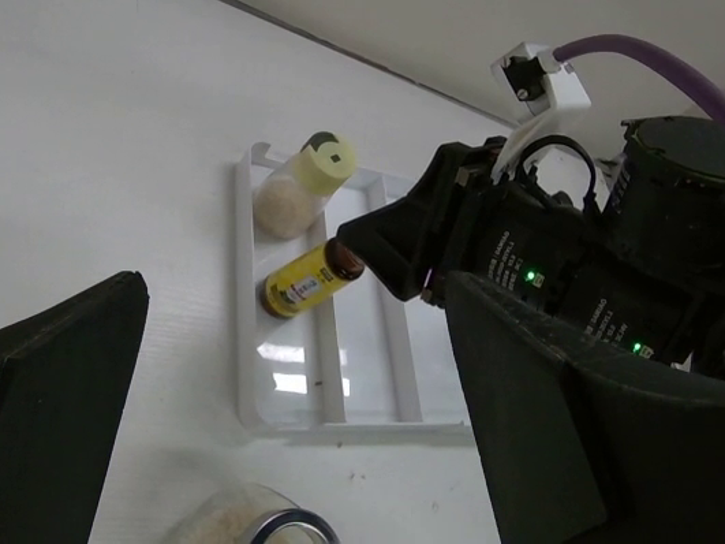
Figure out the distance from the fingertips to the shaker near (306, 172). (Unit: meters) roughly 0.302 m
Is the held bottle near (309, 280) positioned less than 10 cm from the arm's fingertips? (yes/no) no
